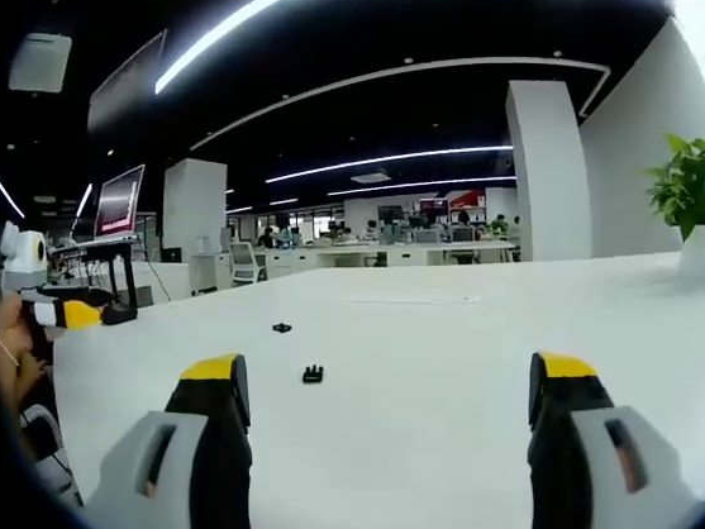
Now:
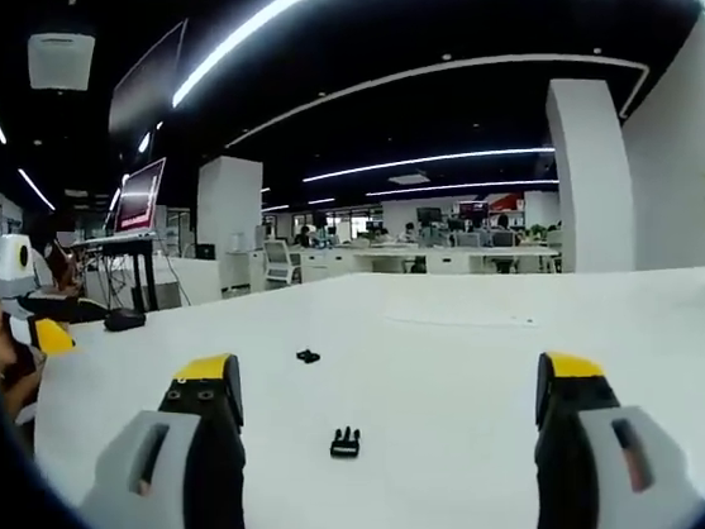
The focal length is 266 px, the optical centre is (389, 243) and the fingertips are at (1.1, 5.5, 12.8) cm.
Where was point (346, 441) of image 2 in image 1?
[313, 375]
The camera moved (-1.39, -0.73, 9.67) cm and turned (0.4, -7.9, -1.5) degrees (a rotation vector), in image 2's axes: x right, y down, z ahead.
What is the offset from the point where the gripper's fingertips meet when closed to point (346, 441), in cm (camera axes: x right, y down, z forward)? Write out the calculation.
Same point in image 1: (313, 375)
Lens distortion: too large to triangulate
Depth by eye ≈ 15.6 cm
Right of the camera ≈ -3.3 cm
Down from the camera ≈ 14.7 cm
Offset = (right, down, depth) - fingertips = (-3.3, 14.7, 15.6) - (1.1, 5.5, 12.8) = (-4.4, 9.2, 2.8) cm
Between the fingers? no
